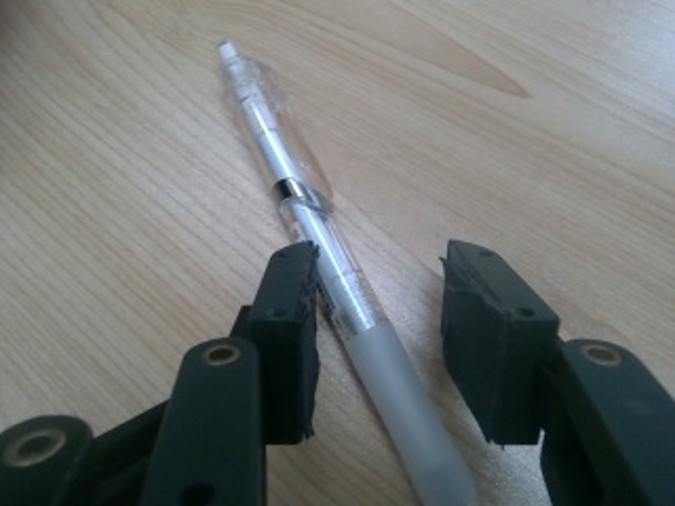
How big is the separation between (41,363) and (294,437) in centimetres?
7.5

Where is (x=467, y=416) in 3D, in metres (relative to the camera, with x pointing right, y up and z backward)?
(0.029, -0.037, -0.103)

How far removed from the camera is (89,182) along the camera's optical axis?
0.128 m

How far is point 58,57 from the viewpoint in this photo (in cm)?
14.5

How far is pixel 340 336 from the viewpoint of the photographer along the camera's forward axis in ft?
0.313

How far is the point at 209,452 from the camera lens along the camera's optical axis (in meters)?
0.050

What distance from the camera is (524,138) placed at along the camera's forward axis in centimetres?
12.9

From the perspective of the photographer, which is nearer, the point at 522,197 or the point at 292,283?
the point at 292,283

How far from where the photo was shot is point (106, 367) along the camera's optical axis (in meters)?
0.109

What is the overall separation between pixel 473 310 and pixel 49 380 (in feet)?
0.322

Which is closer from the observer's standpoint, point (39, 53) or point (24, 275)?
point (24, 275)

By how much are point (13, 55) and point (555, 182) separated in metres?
0.170

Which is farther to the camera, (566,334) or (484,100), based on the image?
(484,100)

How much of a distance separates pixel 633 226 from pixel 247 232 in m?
0.101

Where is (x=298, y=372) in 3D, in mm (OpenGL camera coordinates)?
(-6, -18, -69)

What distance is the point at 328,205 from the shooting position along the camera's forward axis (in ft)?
0.402

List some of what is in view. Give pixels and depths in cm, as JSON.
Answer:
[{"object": "pen", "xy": [317, 226], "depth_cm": 10.1}]

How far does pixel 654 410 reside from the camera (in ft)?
0.184
